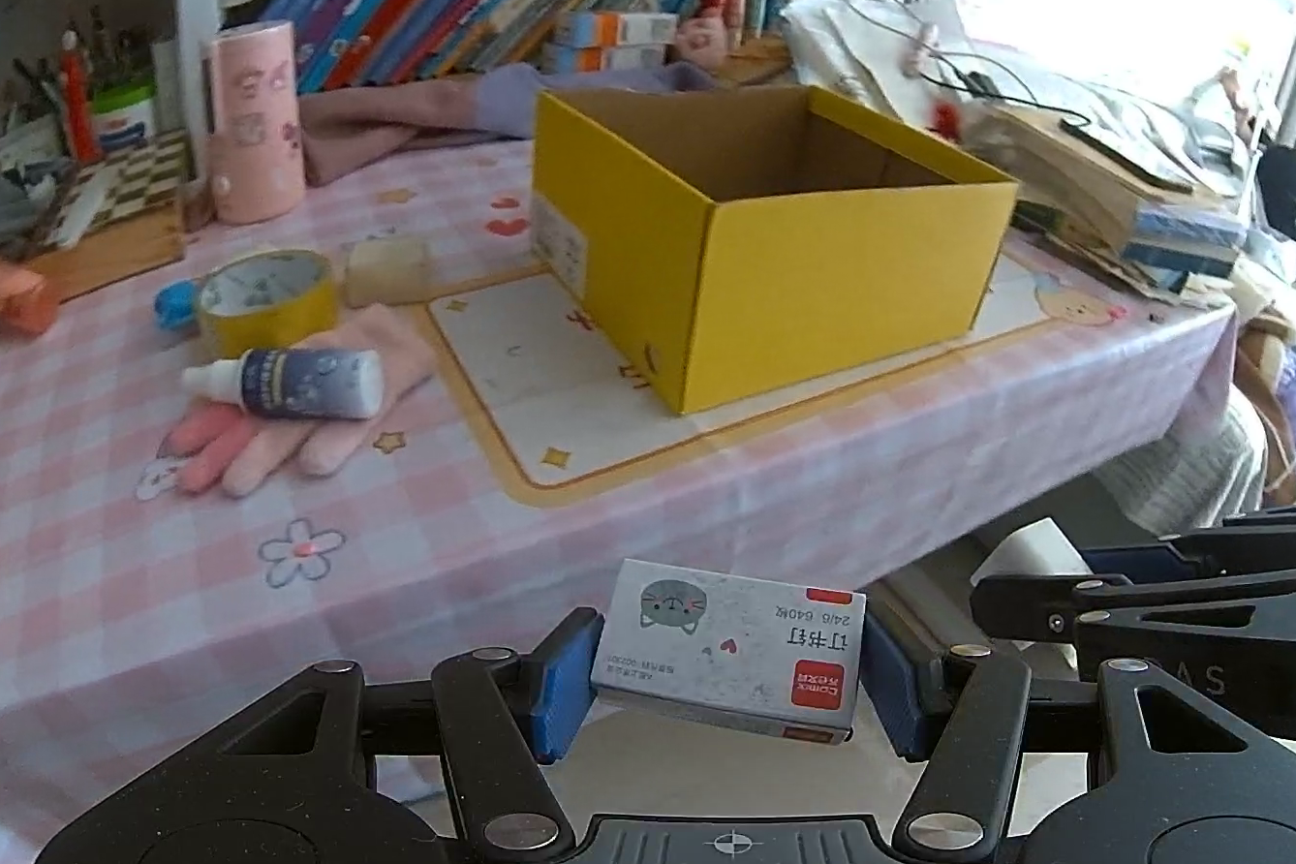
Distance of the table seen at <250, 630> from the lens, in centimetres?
22.6 centimetres

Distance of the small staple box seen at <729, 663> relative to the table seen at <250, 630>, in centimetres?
21.1 centimetres

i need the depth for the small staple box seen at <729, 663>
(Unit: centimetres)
12.9 centimetres

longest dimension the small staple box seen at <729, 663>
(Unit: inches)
1.9 inches

